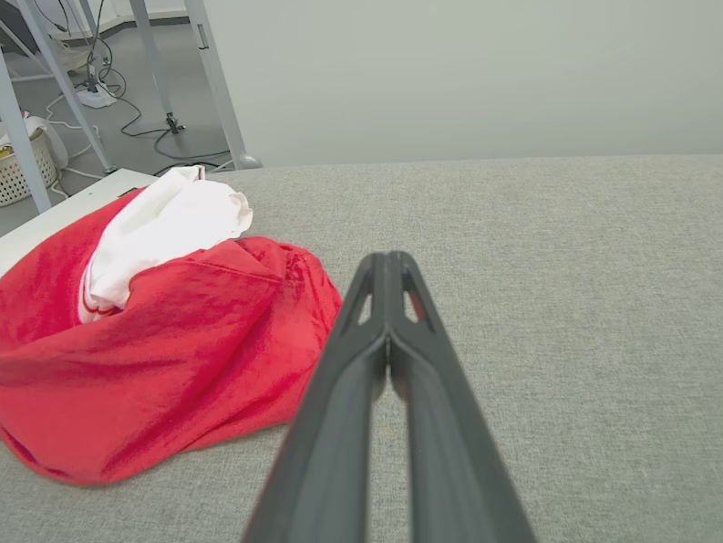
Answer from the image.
How far away from the viewer does point (164,308) sit?
Options: 4.8 inches | 31.3 inches | 8.9 inches | 16.7 inches
8.9 inches
Which has more distance from the camera: the basket at pixel (2,168) or the garment at pixel (153,351)?
Options: the garment | the basket
the basket
What's the as-the-crow-flies distance from the basket at pixel (2,168) to the garment at pixel (153,351)?
Options: 46.0 inches | 24.2 inches
46.0 inches
is point (540,332) closer than 4.4 inches to the camera
Options: Yes | No
No
what is distance of point (686,464) to the camera
Options: 19.1 inches | 29.7 inches | 12.3 inches | 7.9 inches
7.9 inches
Quick one: depth of point (706,160)?
Options: 15.4 inches | 7.4 inches | 32.0 inches
15.4 inches
Looking at this photo, what's the depth of point (181,295)?
Options: 21.2 inches | 5.9 inches | 9.1 inches | 13.9 inches
9.1 inches
